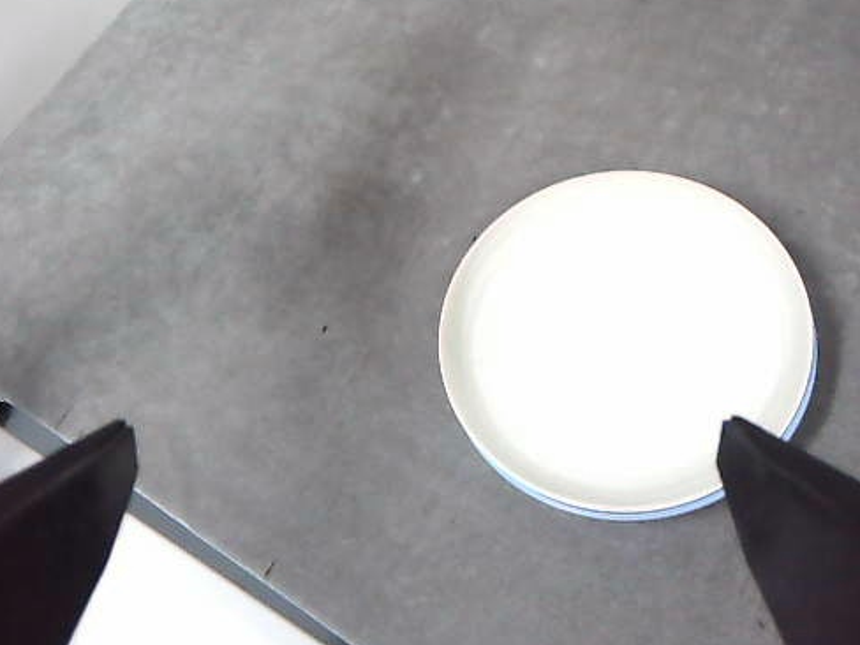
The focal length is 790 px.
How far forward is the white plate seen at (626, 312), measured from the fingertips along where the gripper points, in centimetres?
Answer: 32.2 centimeters
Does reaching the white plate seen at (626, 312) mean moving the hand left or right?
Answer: right
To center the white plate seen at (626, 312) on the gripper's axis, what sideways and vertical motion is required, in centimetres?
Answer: right by 11.8 centimeters / down by 13.2 centimeters
